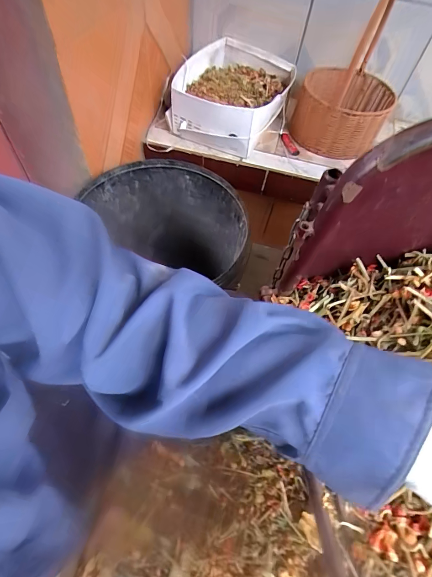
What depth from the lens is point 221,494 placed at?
591 millimetres

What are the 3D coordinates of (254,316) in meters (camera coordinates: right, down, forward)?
(0.029, 0.021, 0.236)

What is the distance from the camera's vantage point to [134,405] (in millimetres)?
272

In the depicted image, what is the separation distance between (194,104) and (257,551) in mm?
870

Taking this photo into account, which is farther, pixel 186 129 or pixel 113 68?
pixel 186 129

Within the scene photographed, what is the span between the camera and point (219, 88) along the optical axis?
74.1 cm

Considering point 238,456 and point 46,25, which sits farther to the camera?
point 238,456

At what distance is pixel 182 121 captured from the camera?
0.705 metres

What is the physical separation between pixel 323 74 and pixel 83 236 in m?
0.809

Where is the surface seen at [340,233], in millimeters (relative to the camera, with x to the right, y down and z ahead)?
(137, -60, 345)

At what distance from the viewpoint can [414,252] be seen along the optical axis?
37.5cm

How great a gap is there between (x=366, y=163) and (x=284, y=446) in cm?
23.1

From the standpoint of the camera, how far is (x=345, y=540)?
273 millimetres

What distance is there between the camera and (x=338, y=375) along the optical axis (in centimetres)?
20.7

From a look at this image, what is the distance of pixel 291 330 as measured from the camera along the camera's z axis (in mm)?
244

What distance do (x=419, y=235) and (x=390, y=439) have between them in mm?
255

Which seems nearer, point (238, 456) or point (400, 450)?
point (400, 450)

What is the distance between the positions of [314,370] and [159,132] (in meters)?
0.734

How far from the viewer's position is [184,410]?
0.861ft

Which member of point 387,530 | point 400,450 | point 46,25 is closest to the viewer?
point 400,450

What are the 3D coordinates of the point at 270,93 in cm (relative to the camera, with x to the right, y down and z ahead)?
(13.9, -50.1, 80.7)

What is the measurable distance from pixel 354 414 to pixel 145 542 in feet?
1.819

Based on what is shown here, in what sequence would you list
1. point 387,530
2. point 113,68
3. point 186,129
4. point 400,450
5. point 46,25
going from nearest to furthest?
point 400,450
point 387,530
point 46,25
point 113,68
point 186,129
